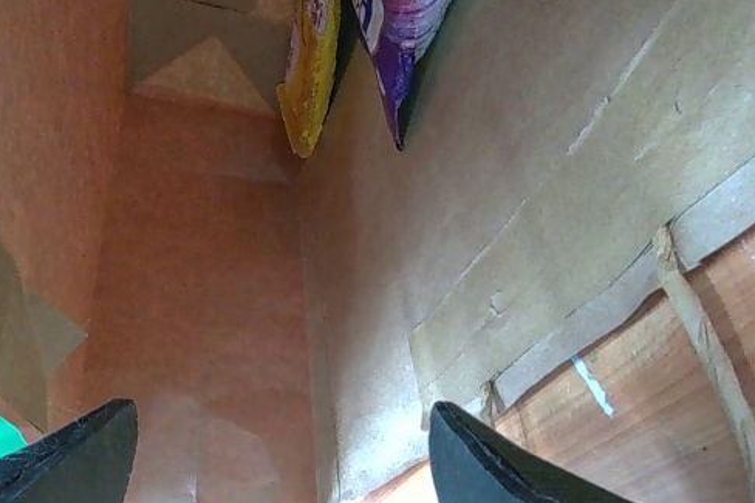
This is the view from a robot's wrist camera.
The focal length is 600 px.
How far ahead of the fingertips is the small yellow packet, measured along the gripper's pointing direction? (Unit: centimetres)
Answer: approximately 23.7 centimeters
